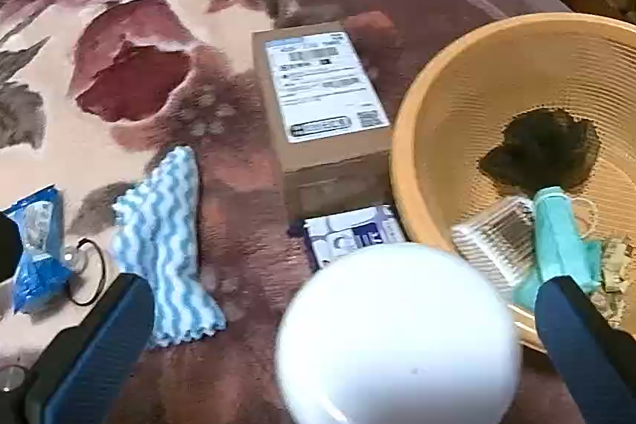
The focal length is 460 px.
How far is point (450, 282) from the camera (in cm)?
17.9
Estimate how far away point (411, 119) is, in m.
0.301
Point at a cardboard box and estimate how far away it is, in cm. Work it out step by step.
Position in the image: (317, 91)
Edges: (269, 129), (381, 105)
Size in pixels = sqrt((381 - 269)^2 + (129 - 105)^2) = 115 px
True size: about 8.6 cm
Depth = focal length * true size / size in pixels = 460 * 8.6 / 115 = 34.4 cm
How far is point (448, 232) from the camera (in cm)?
31.3
